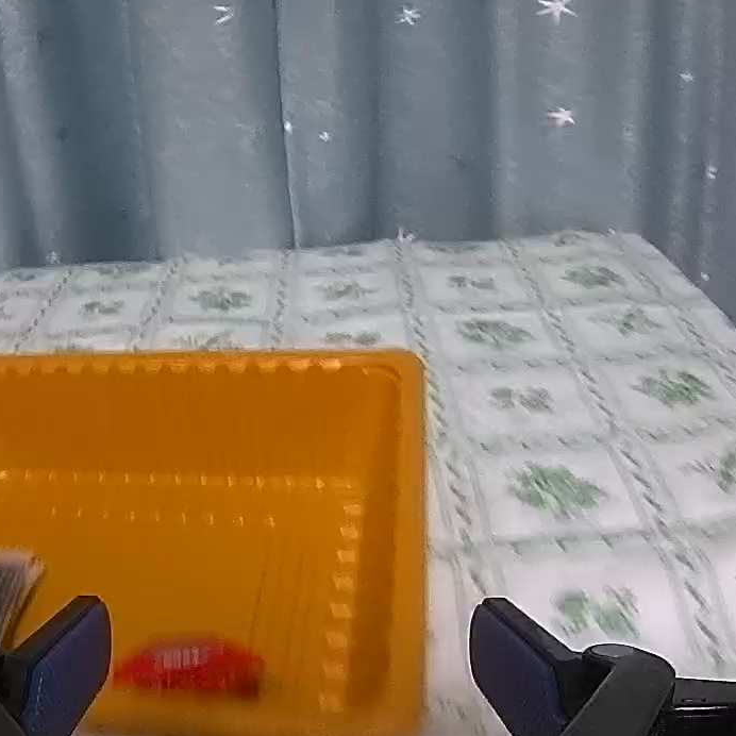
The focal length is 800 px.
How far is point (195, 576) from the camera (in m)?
0.371
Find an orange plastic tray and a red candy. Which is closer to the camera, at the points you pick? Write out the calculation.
Orange plastic tray: pixel (241, 499), depth: about 41.0 cm
Red candy: pixel (200, 667), depth: about 26.8 cm
Depths: 26.8 < 41.0
Closer: red candy
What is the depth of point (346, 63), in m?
0.659
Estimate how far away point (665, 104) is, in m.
0.667
